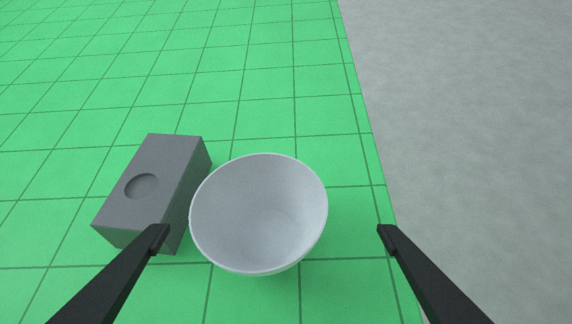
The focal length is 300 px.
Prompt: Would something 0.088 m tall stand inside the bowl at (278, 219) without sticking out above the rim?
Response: No

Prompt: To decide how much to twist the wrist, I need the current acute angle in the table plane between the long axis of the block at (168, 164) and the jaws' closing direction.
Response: ~80°

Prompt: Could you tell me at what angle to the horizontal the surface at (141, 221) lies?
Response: ~0°

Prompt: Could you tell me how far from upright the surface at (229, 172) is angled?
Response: ~15°

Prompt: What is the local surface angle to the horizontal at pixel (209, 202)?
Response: ~69°

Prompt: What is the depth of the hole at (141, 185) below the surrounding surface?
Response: ~0.003 m

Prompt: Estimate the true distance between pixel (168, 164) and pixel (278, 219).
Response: ~0.091 m

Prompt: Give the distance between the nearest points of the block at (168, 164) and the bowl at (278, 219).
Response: ~0.022 m

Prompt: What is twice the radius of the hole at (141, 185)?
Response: ~0.023 m

